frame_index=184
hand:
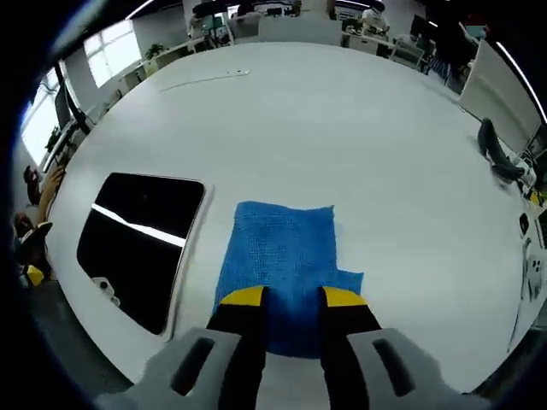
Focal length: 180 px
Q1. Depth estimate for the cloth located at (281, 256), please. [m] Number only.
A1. 0.116

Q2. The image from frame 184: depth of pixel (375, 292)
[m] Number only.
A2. 0.124

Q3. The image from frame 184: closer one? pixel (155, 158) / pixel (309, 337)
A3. pixel (309, 337)

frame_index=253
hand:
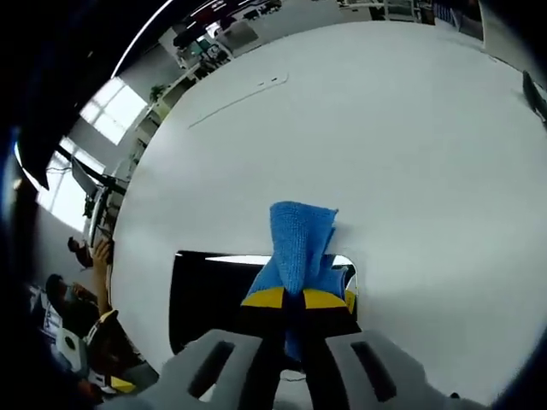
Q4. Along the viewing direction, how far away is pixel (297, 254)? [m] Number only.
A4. 0.106

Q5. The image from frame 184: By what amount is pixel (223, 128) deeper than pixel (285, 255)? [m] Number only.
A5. 0.107

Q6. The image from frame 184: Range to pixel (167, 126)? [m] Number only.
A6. 0.242

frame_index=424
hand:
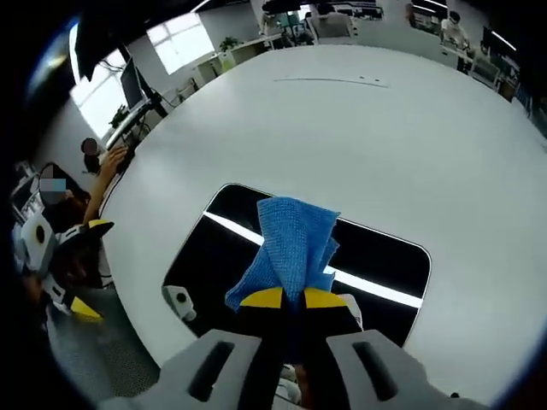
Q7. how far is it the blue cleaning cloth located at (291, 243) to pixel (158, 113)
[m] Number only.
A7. 0.999

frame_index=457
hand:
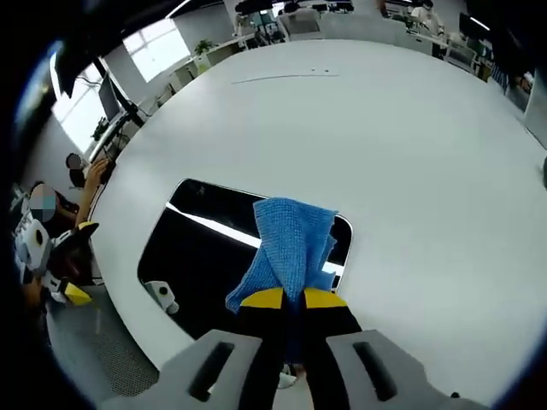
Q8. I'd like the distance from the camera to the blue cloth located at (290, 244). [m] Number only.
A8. 0.108

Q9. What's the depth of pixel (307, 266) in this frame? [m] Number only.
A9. 0.108

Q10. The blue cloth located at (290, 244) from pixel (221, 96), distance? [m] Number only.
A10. 0.430

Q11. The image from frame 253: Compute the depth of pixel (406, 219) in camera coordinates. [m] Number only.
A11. 0.122

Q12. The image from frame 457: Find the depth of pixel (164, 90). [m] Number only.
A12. 2.908

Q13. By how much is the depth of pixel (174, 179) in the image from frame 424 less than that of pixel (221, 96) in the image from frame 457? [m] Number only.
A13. 0.109

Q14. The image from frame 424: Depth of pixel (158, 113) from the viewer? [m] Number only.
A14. 0.672

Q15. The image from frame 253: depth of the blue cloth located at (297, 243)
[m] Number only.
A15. 0.109

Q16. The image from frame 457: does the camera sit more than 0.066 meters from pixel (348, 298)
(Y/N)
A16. Y

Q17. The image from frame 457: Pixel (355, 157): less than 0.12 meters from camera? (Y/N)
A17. N

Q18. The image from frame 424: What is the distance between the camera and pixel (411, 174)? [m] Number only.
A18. 0.160

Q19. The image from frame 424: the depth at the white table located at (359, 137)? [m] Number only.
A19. 0.206

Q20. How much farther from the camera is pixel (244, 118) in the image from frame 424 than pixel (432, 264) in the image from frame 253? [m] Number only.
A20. 0.205

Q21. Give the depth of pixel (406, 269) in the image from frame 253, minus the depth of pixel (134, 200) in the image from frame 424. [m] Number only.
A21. -0.173

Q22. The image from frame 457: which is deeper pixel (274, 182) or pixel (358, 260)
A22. pixel (274, 182)

